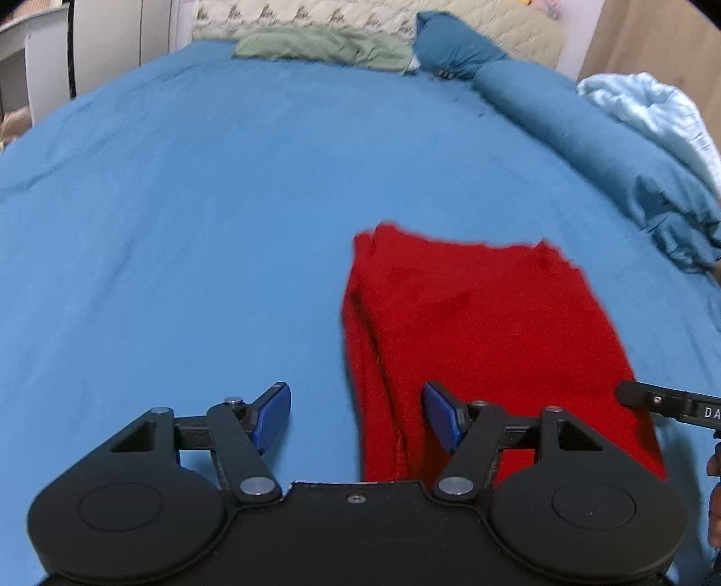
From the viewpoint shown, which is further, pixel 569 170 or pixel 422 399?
pixel 569 170

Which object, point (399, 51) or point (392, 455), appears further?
point (399, 51)

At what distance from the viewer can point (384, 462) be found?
0.433 ft

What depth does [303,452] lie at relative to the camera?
5.60 inches

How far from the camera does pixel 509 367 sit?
0.562ft

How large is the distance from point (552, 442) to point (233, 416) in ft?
0.299

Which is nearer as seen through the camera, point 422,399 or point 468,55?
point 422,399

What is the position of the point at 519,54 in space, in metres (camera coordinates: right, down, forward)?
(0.843, -1.365, 1.207)

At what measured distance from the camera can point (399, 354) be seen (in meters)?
0.163

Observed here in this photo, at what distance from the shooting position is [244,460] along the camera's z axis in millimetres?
69

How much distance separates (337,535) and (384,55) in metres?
1.287

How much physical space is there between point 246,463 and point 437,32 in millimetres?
1636

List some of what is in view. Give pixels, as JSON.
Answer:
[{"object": "blue bedsheet", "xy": [203, 203]}]

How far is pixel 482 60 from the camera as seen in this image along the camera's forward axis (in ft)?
3.502

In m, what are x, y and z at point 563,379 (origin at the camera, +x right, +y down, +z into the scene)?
(0.122, 0.039, 0.170)

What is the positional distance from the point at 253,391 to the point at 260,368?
1.4cm

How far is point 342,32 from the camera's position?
851 millimetres

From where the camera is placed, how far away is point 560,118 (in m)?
0.604
